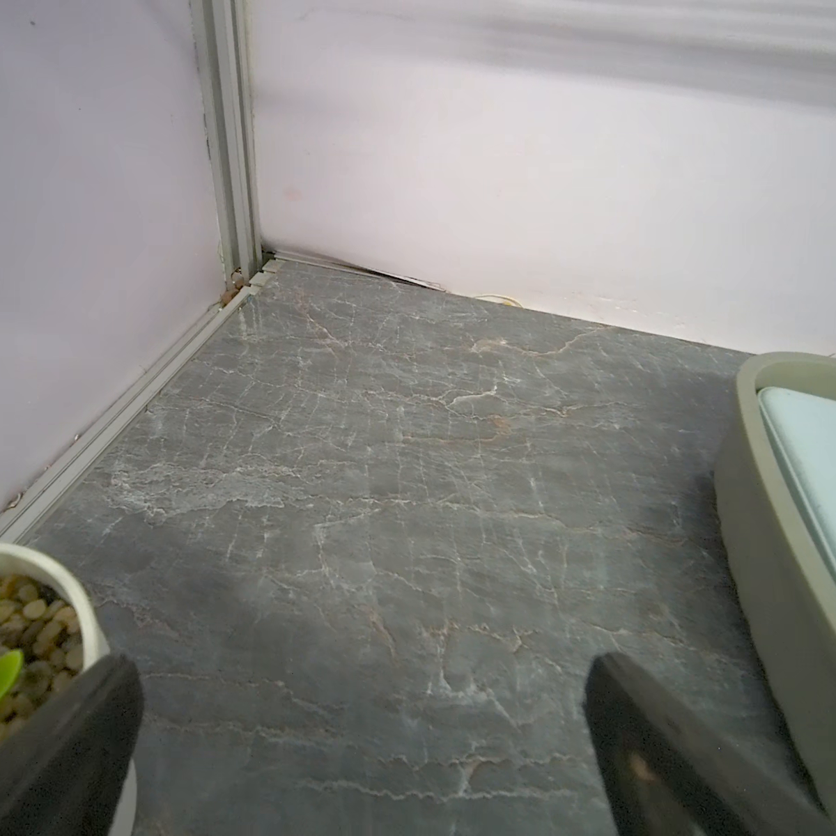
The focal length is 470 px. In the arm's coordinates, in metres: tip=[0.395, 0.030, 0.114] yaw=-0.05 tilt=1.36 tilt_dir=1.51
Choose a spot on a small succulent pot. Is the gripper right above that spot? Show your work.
Small succulent pot: at (8, 559)
Spot straight below the gripper: (336, 819)
Error right in the image ~ -0.096 m
Error up in the image ~ 0.035 m
Image right, in the arm's axes = (cos(yaw), sin(yaw)) = (cos(-0.05), sin(-0.05)) = (0.999, -0.050)
Image up, in the arm's axes = (-sin(yaw), cos(yaw)) = (0.050, 0.999)
Move = error right * image right + error up * image up = -0.096 * (0.999, -0.050) + 0.035 * (0.050, 0.999) = (-0.094, 0.040) m
Goal = tip + move = (0.395, 0.030) + (-0.094, 0.040) = (0.301, 0.070) m
Length of the move = sqrt((-0.094)**2 + 0.040**2) = 0.102 m
Lined up (within 0.02 m)? 0.102 >= 0.02, so no
